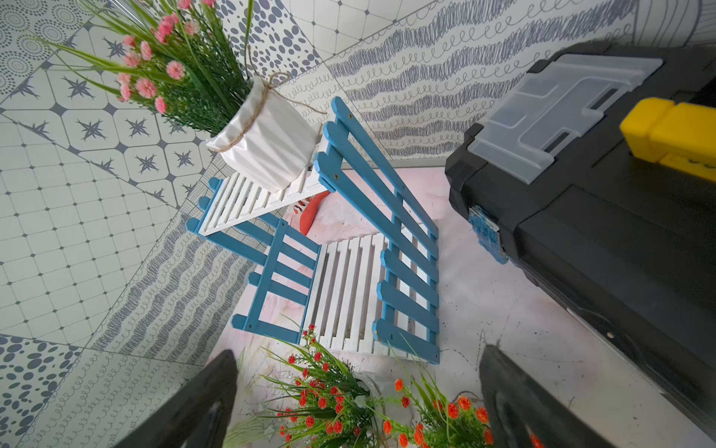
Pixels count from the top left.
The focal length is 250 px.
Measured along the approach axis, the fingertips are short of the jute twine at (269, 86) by 21.5cm.
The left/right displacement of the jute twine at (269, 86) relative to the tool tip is 8.7cm left.
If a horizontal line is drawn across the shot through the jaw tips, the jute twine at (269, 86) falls above it.
